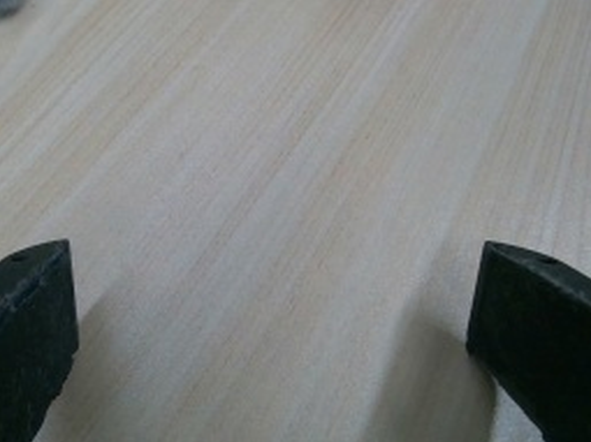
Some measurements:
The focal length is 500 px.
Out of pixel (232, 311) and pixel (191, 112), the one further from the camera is pixel (191, 112).
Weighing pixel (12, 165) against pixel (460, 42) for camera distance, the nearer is pixel (12, 165).
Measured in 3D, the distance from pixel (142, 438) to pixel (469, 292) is 7.5 cm.
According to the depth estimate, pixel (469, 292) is 11.4 cm from the camera.
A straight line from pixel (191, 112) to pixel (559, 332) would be 9.5 cm long.
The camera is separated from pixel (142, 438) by 9.0 cm.
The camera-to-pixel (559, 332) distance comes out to 7.7 cm.
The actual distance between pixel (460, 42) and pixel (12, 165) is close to 12.9 cm.
